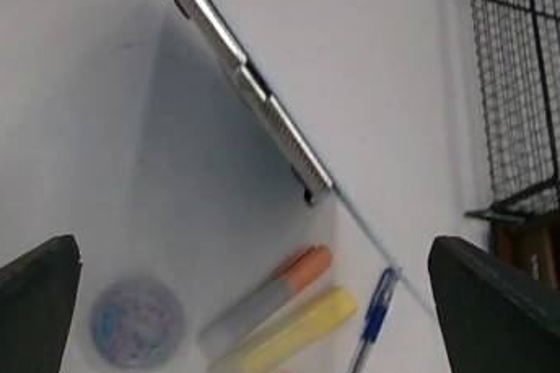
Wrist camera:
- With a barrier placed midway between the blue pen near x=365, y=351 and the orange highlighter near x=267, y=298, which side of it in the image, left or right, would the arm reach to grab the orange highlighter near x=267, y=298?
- Left
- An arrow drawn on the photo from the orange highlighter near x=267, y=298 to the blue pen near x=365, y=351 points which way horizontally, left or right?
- Right
